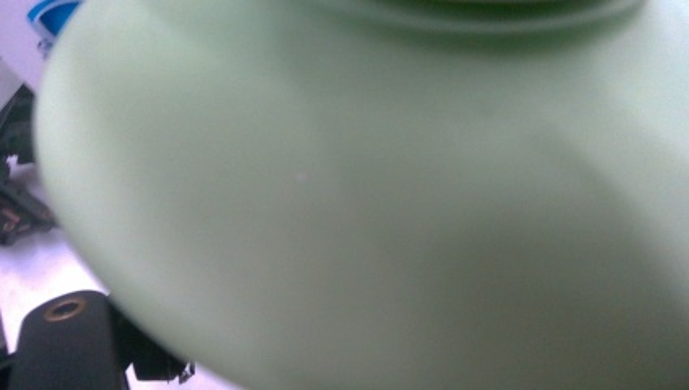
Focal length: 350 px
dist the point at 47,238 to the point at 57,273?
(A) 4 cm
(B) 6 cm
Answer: A
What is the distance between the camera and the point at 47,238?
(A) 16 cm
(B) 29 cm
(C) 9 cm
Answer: B
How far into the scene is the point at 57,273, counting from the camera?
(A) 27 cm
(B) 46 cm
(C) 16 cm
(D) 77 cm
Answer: A
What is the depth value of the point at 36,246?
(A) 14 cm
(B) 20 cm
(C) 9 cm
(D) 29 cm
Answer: D
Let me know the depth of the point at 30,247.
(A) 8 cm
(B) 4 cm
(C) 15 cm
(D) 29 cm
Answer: D
